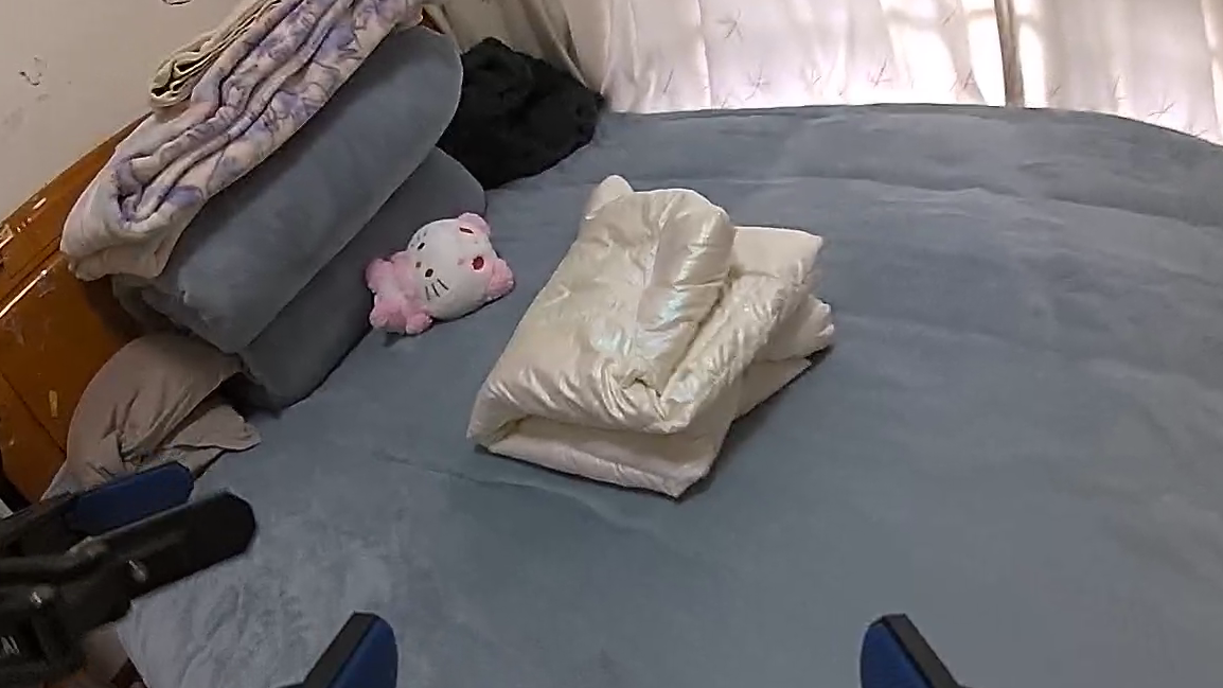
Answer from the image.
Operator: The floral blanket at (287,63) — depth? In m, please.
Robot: 0.677 metres
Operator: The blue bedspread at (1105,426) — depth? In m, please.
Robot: 0.447 metres
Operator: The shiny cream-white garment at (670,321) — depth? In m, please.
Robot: 0.551 metres
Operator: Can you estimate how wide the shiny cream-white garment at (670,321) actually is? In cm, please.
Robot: 23.7 centimetres
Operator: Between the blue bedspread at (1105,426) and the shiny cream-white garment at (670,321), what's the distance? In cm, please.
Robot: 39.4 centimetres
